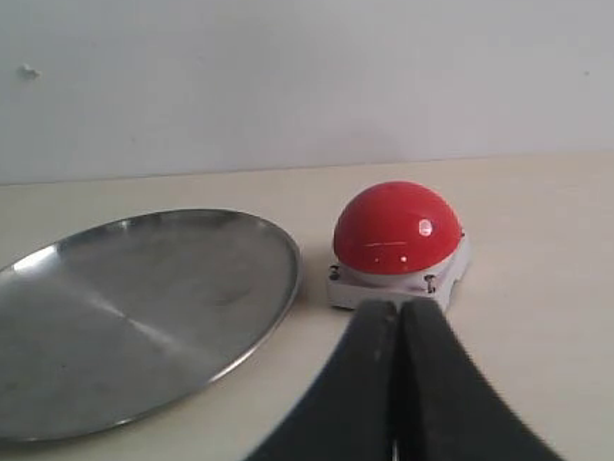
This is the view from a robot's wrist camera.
- How much more forward travel do the fingers need to be level with the red button? (in centimetres) Tell me briefly.
- 31.8 cm ahead.
- Need the left-right offset of the red button wrt the fingertips. (in centimetres) Tell me briefly.
- Roughly 0.6 cm to the right for the red button.
